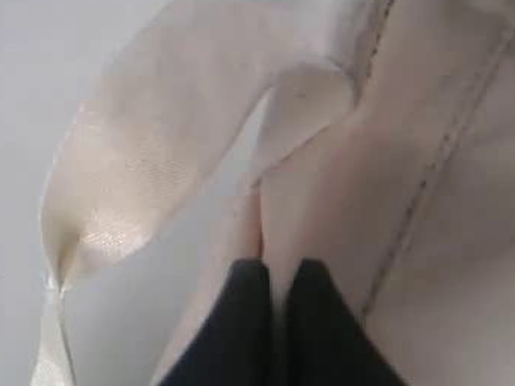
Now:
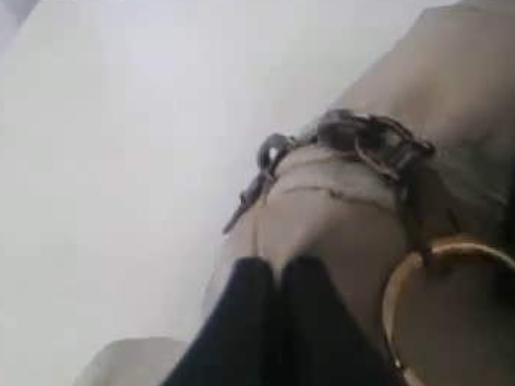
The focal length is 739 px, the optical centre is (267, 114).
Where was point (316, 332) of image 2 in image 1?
on the gripper
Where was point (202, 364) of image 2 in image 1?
on the gripper
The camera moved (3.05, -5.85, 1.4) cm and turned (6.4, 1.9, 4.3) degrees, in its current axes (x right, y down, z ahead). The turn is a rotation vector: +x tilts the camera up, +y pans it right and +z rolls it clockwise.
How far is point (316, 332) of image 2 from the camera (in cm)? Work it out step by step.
In image 1: it moves with the camera, so can't triangulate
Depth ~ 9.1 cm
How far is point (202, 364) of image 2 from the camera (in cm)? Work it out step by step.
In image 1: it moves with the camera, so can't triangulate
Depth ~ 8.4 cm
